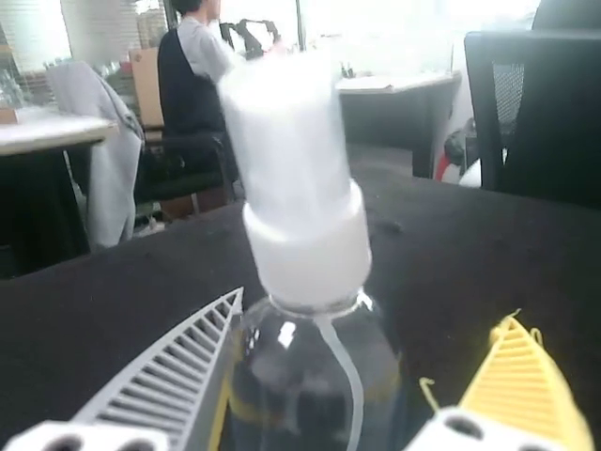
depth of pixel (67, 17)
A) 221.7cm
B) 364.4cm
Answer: A) 221.7cm
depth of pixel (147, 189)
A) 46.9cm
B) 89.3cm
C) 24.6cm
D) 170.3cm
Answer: D) 170.3cm
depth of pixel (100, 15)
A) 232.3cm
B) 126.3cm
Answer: A) 232.3cm
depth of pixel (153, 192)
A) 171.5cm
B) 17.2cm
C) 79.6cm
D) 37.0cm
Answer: A) 171.5cm
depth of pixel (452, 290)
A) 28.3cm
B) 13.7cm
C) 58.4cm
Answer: A) 28.3cm
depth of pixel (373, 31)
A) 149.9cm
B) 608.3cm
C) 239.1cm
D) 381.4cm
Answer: C) 239.1cm
